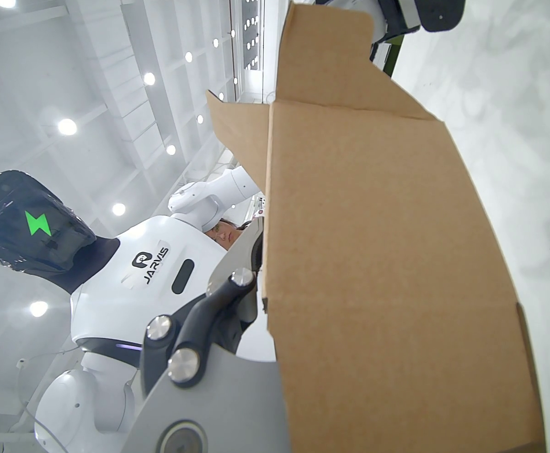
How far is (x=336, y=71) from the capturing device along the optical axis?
0.276ft

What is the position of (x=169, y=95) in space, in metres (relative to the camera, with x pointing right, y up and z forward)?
(-2.487, 3.069, 4.785)

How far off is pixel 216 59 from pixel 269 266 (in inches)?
302.15

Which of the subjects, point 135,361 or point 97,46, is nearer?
point 135,361

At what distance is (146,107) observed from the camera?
14.612 feet

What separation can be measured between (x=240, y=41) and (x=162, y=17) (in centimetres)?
257.2

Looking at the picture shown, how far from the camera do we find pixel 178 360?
0.056 m

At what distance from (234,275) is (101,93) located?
5.535 meters

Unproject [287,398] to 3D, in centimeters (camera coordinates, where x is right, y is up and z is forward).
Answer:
(0.3, -4.0, 5.0)

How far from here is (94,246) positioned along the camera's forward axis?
17.33 inches

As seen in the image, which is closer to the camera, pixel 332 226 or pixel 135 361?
pixel 332 226

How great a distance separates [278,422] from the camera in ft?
0.156

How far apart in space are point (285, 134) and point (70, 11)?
5.397 m

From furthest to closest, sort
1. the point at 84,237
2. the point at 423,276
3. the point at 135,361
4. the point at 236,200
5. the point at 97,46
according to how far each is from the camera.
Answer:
the point at 97,46
the point at 236,200
the point at 84,237
the point at 135,361
the point at 423,276

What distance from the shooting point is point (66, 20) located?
2.820 meters

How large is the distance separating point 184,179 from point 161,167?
744 millimetres

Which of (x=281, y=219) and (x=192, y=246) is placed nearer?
(x=281, y=219)

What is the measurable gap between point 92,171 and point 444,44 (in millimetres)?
5193

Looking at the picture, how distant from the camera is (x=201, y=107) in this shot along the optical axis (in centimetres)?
580.9

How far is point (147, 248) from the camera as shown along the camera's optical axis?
407 millimetres

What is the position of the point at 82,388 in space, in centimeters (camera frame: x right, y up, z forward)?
(-29.6, -25.1, 31.3)

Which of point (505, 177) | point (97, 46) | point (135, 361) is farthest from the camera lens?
point (97, 46)

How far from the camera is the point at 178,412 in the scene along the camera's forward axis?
0.050 metres
